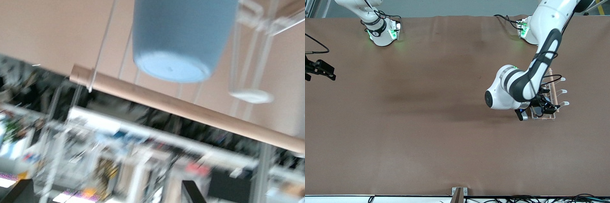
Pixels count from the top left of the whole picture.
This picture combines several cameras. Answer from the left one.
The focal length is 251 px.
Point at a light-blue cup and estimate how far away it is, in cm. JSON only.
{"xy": [189, 8], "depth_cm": 13.8}
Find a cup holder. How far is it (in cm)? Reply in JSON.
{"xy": [250, 95], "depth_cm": 18.2}
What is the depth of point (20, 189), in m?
0.135
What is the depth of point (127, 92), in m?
0.204
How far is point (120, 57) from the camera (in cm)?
60.2
